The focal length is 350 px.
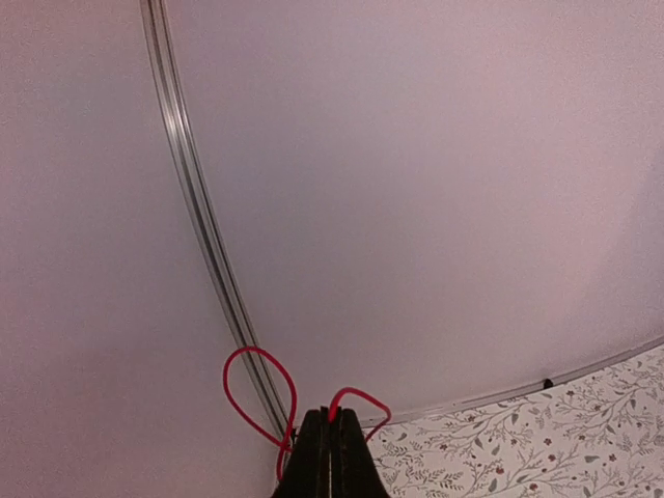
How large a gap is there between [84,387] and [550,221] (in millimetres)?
720

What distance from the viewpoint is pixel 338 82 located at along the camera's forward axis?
498 mm

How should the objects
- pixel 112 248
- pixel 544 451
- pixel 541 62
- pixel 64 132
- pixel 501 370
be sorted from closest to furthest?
pixel 64 132 → pixel 112 248 → pixel 541 62 → pixel 544 451 → pixel 501 370

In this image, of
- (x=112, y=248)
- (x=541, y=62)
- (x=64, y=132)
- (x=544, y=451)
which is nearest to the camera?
(x=64, y=132)

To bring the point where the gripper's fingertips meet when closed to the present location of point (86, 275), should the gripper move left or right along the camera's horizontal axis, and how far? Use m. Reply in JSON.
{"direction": "left", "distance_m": 0.248}

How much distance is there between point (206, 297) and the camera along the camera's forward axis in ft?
1.850

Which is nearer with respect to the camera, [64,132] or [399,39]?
[64,132]

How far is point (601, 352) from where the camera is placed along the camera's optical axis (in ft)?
2.138

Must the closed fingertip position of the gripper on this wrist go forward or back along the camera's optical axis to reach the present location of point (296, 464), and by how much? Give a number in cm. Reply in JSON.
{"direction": "back", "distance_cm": 2.8}

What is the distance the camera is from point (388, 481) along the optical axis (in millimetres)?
557

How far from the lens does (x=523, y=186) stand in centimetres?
53.6

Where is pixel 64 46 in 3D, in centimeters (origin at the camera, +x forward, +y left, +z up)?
(26.7, 28.6, 21.4)

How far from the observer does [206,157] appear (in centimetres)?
54.6

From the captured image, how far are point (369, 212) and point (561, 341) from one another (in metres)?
0.525

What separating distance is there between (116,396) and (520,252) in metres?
0.649

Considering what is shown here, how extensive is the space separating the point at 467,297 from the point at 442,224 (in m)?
0.153

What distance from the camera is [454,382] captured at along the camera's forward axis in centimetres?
68.6

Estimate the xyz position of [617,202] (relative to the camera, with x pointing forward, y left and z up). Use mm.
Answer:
(530, -565, 81)

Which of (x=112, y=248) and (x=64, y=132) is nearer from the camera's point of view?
(x=64, y=132)

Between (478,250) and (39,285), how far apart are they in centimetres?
62.0

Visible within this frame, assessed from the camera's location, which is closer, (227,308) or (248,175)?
(248,175)

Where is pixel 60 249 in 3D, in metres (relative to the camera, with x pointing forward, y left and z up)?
(0.271, 0.256, -0.005)

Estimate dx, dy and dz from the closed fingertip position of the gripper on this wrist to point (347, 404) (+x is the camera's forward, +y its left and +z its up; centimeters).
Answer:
(62.5, -3.9, -29.7)

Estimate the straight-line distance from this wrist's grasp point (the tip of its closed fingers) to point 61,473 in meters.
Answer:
0.295

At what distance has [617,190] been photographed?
52.2 cm

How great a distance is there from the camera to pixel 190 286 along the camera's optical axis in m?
0.515

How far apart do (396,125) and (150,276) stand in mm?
415
